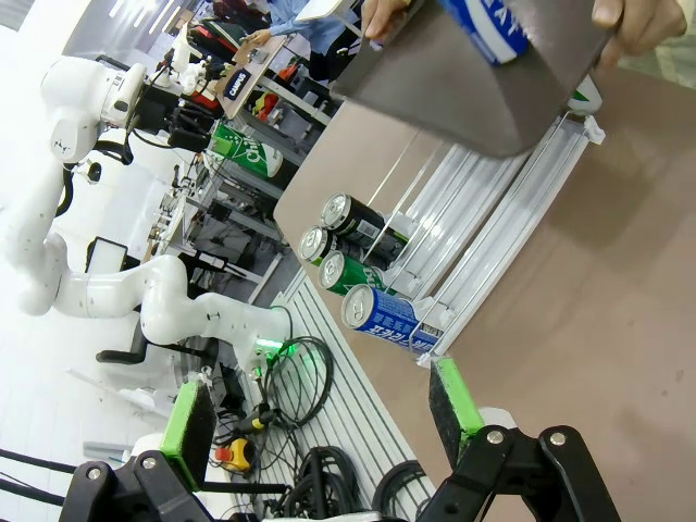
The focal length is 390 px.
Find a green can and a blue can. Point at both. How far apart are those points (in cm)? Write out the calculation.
Green can: pixel (342, 272), depth ≈ 48.1 cm
Blue can: pixel (373, 312), depth ≈ 41.8 cm
Offset across the image ≈ 5.5 cm
Depth offset = 48.1 − 41.8 = 6.3 cm
Straight-line distance = √(offset across the image² + depth offset²) = √(5.5² + 6.3²) = 8.4 cm
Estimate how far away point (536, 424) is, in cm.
36.7
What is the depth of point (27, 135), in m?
2.629
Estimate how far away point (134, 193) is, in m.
2.482
